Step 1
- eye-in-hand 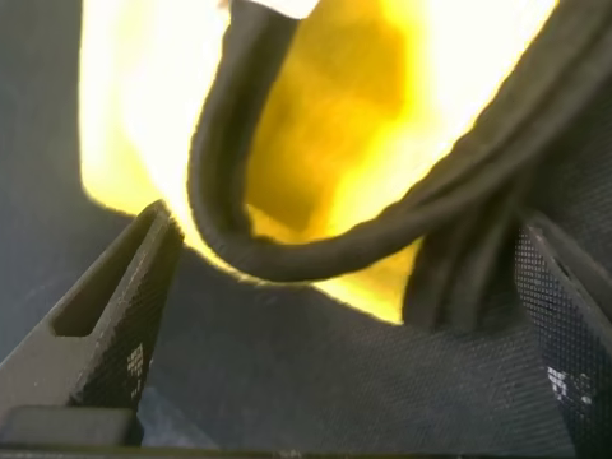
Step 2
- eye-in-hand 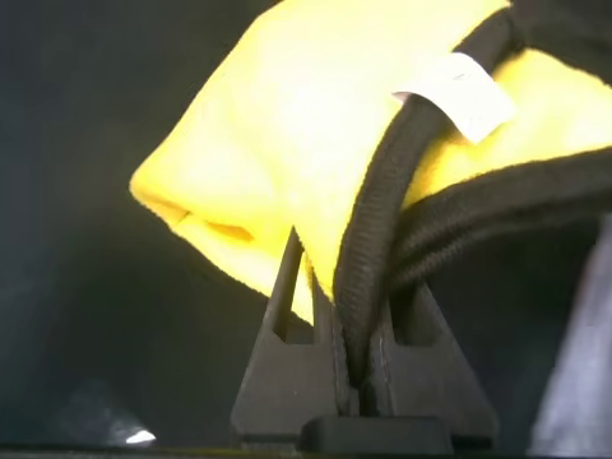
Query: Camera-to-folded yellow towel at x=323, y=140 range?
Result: The camera is 107 millimeters from the folded yellow towel at x=323, y=140.
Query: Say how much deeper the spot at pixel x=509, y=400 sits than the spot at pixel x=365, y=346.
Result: It's 117 millimeters deeper.
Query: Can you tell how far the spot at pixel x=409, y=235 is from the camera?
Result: Roughly 94 millimeters from the viewpoint.
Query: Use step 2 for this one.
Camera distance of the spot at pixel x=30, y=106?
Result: It's about 295 millimeters away.
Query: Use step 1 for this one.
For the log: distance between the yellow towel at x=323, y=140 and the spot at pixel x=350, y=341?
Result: 70 millimeters or so.
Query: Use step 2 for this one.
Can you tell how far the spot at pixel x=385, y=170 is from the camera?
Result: Roughly 90 millimeters.
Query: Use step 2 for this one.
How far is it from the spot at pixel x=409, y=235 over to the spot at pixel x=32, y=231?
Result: Close to 274 millimeters.
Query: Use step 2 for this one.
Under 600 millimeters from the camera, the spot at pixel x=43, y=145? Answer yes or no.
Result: Yes
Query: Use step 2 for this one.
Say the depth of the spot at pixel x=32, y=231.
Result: 274 millimeters or so.
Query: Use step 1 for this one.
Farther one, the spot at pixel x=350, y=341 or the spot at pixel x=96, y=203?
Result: I'd go with the spot at pixel x=96, y=203.
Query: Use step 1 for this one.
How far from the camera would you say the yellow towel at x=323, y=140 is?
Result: It's about 127 millimeters away.
